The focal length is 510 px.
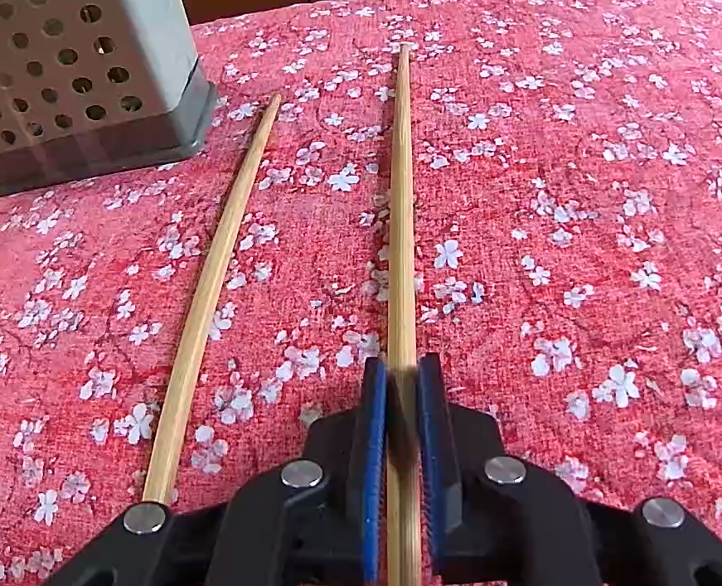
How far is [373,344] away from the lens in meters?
0.140

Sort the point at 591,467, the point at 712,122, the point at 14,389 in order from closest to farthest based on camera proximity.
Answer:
the point at 591,467 → the point at 14,389 → the point at 712,122

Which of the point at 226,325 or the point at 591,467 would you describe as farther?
the point at 226,325

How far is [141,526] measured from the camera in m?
0.069

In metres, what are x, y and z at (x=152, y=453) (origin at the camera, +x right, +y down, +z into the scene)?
(-0.056, 0.044, 0.125)

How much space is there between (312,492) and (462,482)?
0.98 inches

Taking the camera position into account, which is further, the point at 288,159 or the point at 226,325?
the point at 288,159

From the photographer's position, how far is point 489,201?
165 millimetres

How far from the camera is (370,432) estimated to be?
0.094 meters

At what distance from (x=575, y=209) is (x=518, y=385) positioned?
0.068 meters

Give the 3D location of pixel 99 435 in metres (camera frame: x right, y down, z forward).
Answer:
(-0.076, 0.043, 0.132)

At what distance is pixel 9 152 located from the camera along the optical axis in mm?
195

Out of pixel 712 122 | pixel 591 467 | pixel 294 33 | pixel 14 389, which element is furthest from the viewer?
pixel 294 33

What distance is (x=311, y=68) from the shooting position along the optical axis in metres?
0.231

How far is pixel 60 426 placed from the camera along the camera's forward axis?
134 mm

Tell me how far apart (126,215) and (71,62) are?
66mm

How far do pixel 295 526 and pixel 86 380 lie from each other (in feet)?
0.335

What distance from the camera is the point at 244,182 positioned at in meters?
0.181

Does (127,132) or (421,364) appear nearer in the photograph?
(421,364)

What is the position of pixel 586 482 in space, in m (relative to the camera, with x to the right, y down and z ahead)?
(0.052, 0.047, 0.108)

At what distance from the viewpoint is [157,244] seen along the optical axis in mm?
173

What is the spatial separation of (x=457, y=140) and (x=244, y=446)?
13.2 centimetres

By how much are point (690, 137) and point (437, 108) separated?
4.30 inches
